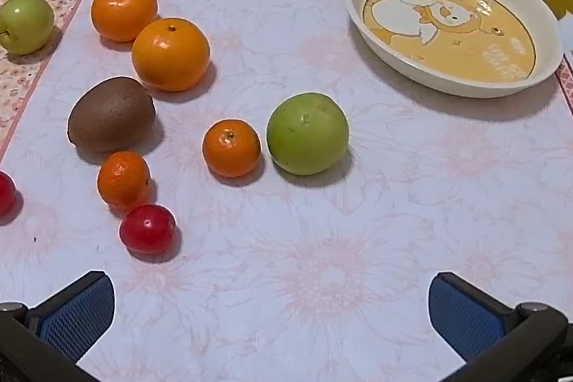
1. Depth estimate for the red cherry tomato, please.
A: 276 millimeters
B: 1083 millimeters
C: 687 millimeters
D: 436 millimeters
A: 276 millimeters
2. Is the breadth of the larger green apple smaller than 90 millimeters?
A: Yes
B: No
A: Yes
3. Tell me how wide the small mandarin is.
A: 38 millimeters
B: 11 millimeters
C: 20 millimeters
A: 38 millimeters
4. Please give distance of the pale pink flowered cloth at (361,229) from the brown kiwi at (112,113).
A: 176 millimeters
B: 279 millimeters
A: 176 millimeters
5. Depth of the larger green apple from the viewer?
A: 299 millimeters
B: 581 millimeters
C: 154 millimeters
A: 299 millimeters
